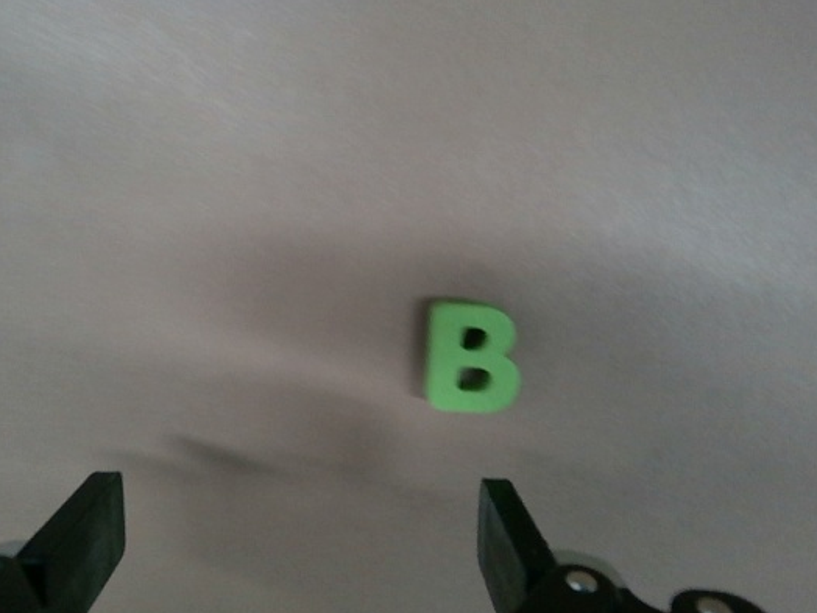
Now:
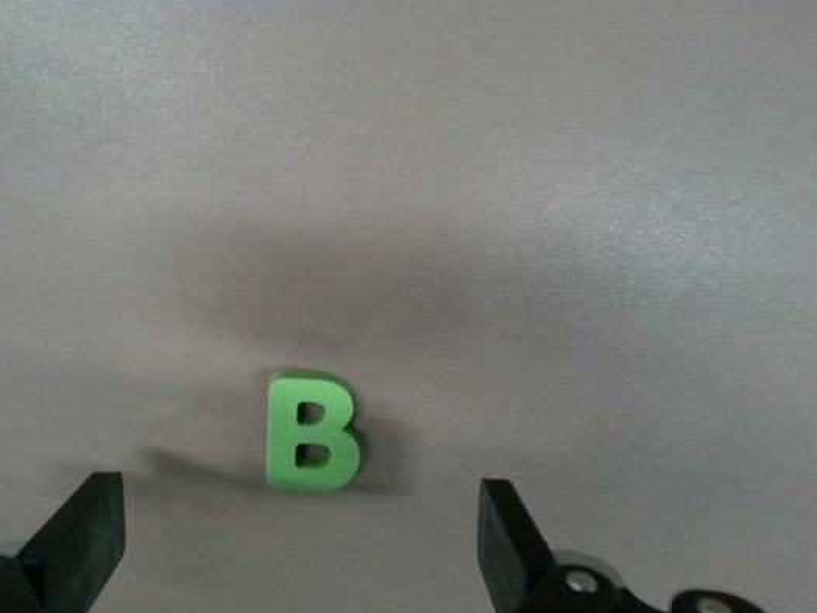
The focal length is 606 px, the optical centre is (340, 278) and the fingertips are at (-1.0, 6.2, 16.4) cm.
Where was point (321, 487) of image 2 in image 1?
[481, 411]
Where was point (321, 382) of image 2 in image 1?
[484, 310]
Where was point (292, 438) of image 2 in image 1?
[456, 361]
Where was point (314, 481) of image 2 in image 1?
[473, 405]
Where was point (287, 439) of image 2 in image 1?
[451, 362]
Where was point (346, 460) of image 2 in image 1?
[508, 387]
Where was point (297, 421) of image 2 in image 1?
[460, 346]
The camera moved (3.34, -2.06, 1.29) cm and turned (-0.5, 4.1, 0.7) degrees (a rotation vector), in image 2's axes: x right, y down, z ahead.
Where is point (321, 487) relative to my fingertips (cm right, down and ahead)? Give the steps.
In image 1: (481, 411)
Lens distortion: small
Corrected for the turn = (481, 411) rotated by (0.5, -4.1, -0.7) degrees = (437, 402)
Parallax in x = 437 - 321 = 116 px
Pixels from centre = 437 - 340 = 97 px
Depth = (focal length · move right - pixels from centre · move ahead) / parallax = (606 · 3.34 - 97 · 1.29) / 116 = (2024.04 - 125.13) / 116 = 1898.91 / 116 = 16.4 cm
Right of the camera = (x - centre x) · depth / focal length = (321 - 340) · 16.4 / 606 = -0.5 cm
Down from the camera = (y - centre y) · depth / focal length = (487 - 278) · 16.4 / 606 = 5.7 cm
From the fingertips = (right, down, depth) - fingertips = (-0.5, 5.7, 16.4) - (-1.0, 6.2, 16.4) = (0.5, -0.5, 0.0) cm
Between the fingers? yes
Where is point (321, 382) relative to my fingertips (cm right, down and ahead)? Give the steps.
In image 1: (484, 310)
Lens distortion: small
Corrected for the turn = (484, 310) rotated by (0.5, -4.1, -0.7) degrees = (439, 303)
Parallax in x = 439 - 321 = 118 px
Pixels from centre = 439 - 340 = 99 px
Depth = (focal length · move right - pixels from centre · move ahead) / parallax = (606 · 3.34 - 99 · 1.29) / 118 = (2024.04 - 127.71) / 118 = 1896.33 / 118 = 16.1 cm
Right of the camera = (x - centre x) · depth / focal length = (321 - 340) · 16.1 / 606 = -0.5 cm
Down from the camera = (y - centre y) · depth / focal length = (382 - 278) · 16.1 / 606 = 2.8 cm
From the fingertips = (right, down, depth) - fingertips = (-0.5, 2.8, 16.1) - (-1.0, 6.2, 16.4) = (0.5, -3.4, -0.3) cm
Between the fingers? no
